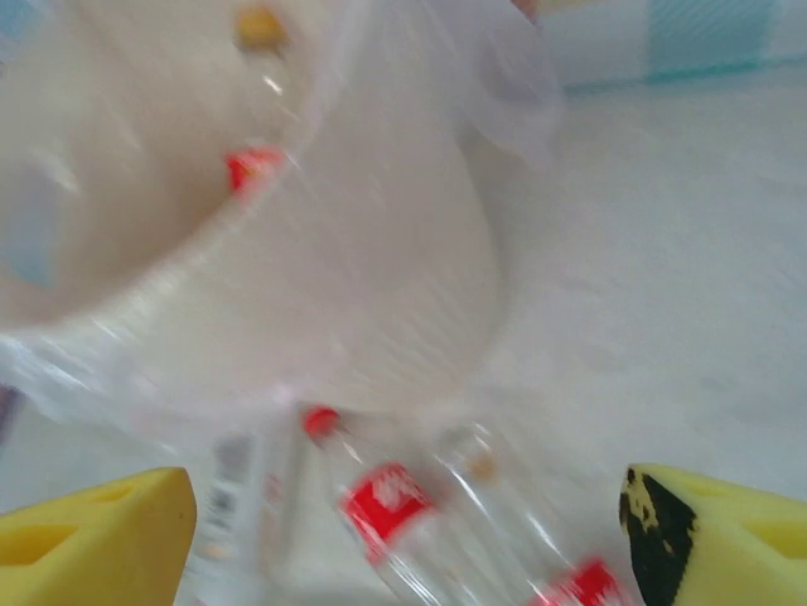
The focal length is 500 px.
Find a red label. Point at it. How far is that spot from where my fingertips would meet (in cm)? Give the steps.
Where the fingertips would meet: at (405, 491), depth ≈ 9.3 cm
Red label: at (387, 498), depth ≈ 35.1 cm
Forward = object depth - fingertip depth = 35.1 - 9.3 = 25.8 cm
Right of the fingertips ≈ -0.8 cm
Down from the fingertips ≈ 10.2 cm
Total distance = √(forward² + right² + down²) = √(25.8² + (-0.8)² + 10.2²) = 27.8 cm
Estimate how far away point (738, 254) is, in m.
0.37
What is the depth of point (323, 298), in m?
0.20
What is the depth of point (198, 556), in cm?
38.9
